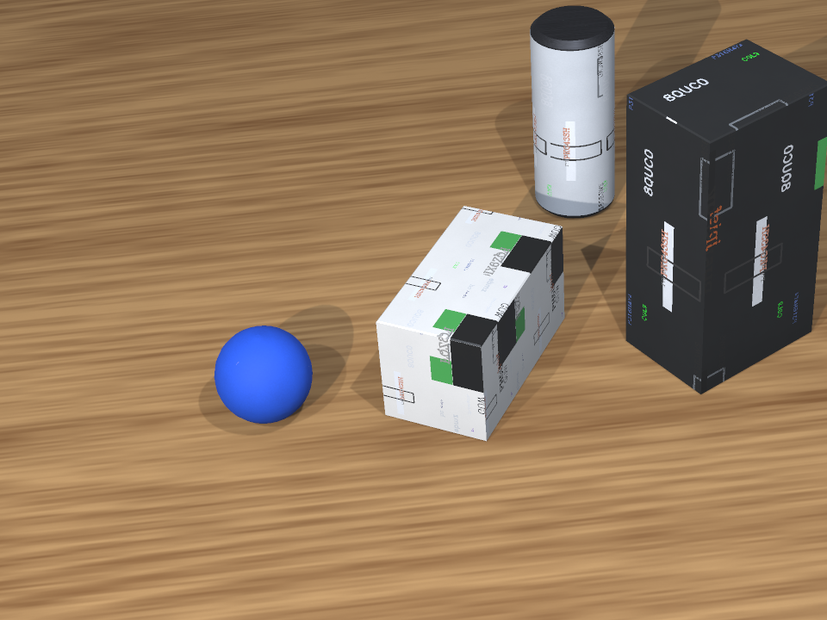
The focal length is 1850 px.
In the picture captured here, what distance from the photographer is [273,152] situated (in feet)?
4.305

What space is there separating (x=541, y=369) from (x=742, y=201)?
169mm

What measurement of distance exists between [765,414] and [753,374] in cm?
3.6

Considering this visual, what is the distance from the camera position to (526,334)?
1.079 metres

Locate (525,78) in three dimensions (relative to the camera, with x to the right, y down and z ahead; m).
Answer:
(0.083, -0.171, 1.369)

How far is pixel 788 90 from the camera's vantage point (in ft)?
3.289

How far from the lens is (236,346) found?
1.053 meters

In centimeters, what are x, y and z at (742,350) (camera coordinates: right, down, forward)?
(19.2, 2.4, 107.8)

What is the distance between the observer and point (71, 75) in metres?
1.419

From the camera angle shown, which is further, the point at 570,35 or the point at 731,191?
the point at 570,35

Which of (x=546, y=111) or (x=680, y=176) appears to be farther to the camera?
(x=546, y=111)

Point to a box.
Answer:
(472, 322)

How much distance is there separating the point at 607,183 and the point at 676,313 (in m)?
0.177

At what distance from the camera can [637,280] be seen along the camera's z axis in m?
1.079

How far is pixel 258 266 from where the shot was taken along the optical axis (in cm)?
120.5

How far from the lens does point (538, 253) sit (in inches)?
42.36

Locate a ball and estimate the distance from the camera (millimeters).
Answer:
(263, 375), 1043 millimeters

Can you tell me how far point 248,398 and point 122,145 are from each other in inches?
13.88
